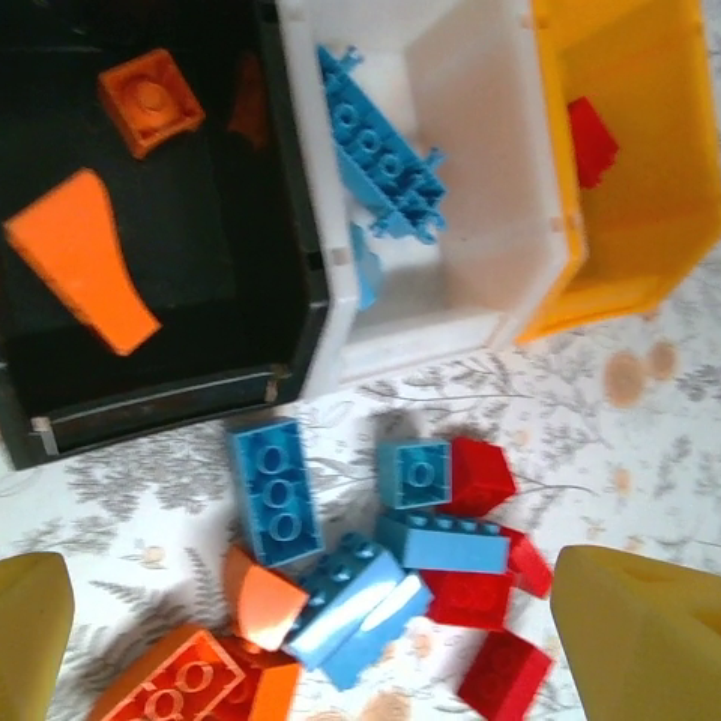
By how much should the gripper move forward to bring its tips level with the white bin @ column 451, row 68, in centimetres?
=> The white bin @ column 451, row 68: 25.5 centimetres.
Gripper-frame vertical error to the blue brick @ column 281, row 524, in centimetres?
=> Move the gripper 11.6 centimetres down.
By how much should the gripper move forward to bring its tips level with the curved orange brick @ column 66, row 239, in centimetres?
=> The curved orange brick @ column 66, row 239: 14.8 centimetres.
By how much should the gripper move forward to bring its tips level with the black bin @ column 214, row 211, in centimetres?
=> The black bin @ column 214, row 211: 20.9 centimetres.
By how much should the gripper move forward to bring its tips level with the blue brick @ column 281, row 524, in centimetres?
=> The blue brick @ column 281, row 524: 14.3 centimetres.
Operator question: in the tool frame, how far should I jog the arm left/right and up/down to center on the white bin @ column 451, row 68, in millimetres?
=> Move the gripper 72 millimetres to the right and 77 millimetres up.
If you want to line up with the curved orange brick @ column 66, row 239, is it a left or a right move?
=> Left, no doubt.
